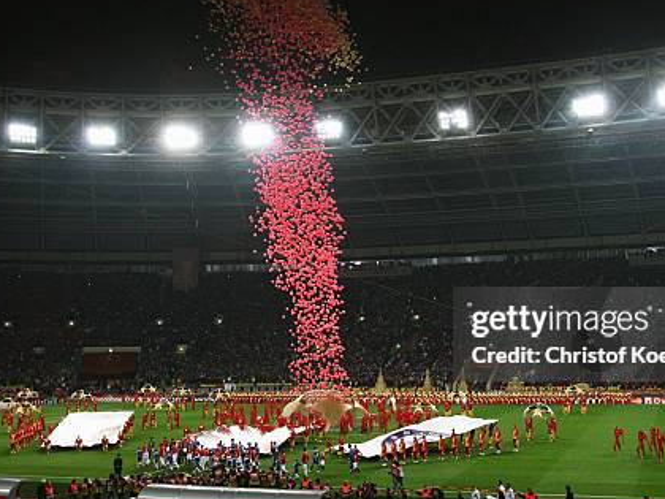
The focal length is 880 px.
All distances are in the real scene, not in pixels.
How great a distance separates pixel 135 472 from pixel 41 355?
4222 cm

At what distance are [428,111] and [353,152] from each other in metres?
5.98

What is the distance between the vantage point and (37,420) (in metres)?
48.3

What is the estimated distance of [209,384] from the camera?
7129cm

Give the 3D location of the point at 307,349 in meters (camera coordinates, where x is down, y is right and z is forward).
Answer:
(8.26, -2.02, 72.99)

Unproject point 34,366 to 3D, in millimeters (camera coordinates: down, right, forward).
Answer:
(9509, -24246, 72490)

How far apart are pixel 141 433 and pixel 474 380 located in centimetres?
2809

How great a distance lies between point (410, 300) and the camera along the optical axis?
73434 millimetres

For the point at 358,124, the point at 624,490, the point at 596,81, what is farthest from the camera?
the point at 358,124

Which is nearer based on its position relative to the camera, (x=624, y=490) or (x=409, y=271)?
(x=624, y=490)

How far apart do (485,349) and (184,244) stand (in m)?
26.1

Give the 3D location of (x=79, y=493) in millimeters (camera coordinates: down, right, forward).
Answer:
(7603, -7871, 27865)

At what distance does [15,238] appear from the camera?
6968 centimetres

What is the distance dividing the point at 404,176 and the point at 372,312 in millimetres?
16057

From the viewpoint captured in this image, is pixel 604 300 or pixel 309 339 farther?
pixel 309 339

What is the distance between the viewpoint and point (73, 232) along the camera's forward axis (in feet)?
232

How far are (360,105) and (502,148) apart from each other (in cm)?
878

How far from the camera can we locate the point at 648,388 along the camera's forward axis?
60.0m

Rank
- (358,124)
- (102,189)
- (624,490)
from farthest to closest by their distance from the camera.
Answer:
(102,189) > (358,124) > (624,490)

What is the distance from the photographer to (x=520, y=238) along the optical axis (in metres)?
67.4

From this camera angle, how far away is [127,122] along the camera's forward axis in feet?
178

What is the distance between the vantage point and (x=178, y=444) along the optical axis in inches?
1399

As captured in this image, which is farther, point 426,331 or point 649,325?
point 426,331
